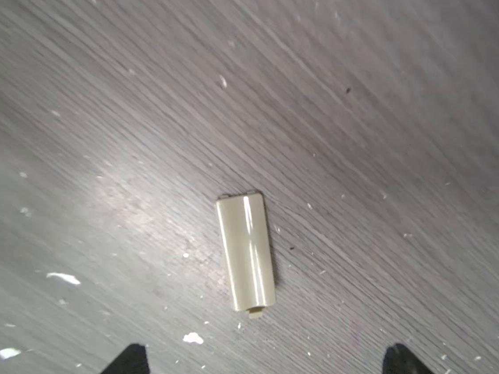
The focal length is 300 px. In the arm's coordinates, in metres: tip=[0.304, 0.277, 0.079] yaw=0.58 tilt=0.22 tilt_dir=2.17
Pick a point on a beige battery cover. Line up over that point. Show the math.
Beige battery cover: pixel (241, 211)
Going straight down, the gripper lands at: (265, 261)
Error right in the picture ≈ -0.013 m
Error up in the picture ≈ 0.026 m
Picture right, in the arm's axes = (cos(yaw), sin(yaw)) = (cos(0.58), sin(0.58)) = (0.836, 0.548)
Picture up, in the arm's axes = (-sin(yaw), cos(yaw)) = (-0.548, 0.836)
Move = error right × picture right + error up × picture up = -0.013 × (0.836, 0.548) + 0.026 × (-0.548, 0.836) = (-0.025, 0.015) m
New position = tip + move = (0.304, 0.277) + (-0.025, 0.015) = (0.279, 0.292) m
Distance to move = √((-0.025)² + 0.015²) = 0.029 m
Lined up already (within 0.02 m)? 0.029 ≥ 0.02, so no
